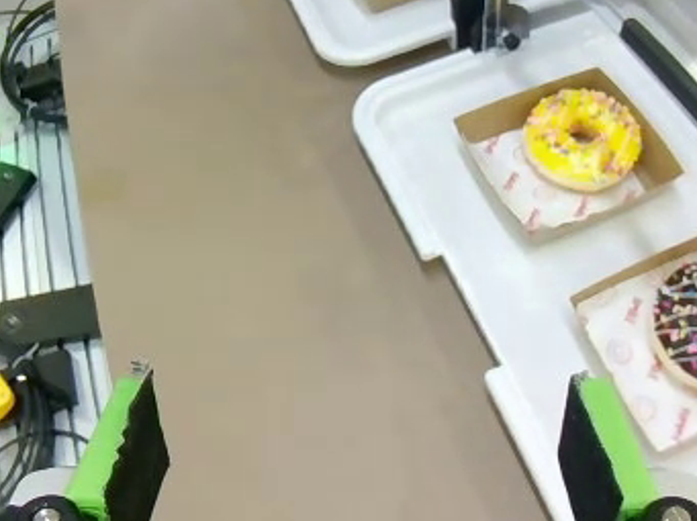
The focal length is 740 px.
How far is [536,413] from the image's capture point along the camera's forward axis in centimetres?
48.0

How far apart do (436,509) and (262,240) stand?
0.834 feet

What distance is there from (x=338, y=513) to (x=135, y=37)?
53.9cm

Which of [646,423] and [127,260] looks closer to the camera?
[646,423]

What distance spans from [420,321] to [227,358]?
144 mm

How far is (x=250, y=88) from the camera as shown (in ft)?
2.242

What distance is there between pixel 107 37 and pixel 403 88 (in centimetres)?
35.2

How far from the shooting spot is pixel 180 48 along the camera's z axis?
729mm

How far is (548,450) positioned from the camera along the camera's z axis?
46.1 centimetres

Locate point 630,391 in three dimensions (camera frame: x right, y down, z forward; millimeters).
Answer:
(193, 92, 480)

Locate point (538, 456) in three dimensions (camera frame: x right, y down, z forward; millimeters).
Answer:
(122, 127, 457)

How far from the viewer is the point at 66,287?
0.764 meters

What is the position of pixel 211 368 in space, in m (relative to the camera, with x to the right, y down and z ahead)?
(-0.101, 0.081, 0.541)

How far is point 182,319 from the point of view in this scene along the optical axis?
56.6cm

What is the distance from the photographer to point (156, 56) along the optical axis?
0.727m

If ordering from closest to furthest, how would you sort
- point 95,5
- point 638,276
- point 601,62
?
point 638,276, point 601,62, point 95,5

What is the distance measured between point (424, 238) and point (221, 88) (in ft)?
0.892

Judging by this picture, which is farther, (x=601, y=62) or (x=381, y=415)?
(x=601, y=62)

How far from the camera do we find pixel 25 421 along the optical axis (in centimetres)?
67.2

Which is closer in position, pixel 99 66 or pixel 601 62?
pixel 601 62

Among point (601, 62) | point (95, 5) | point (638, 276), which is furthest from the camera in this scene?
point (95, 5)

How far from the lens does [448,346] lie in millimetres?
527

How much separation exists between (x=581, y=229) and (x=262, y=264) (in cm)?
24.9
